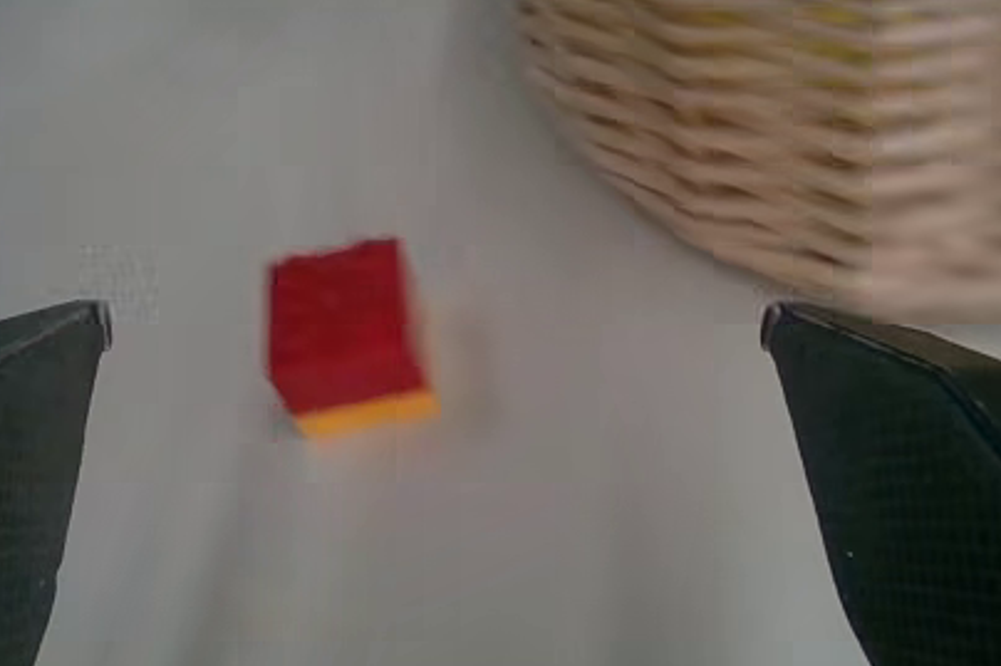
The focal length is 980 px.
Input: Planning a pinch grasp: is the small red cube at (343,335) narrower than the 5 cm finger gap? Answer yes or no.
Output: Yes
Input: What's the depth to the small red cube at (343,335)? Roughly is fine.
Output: The small red cube at (343,335) sits about 19 cm away.
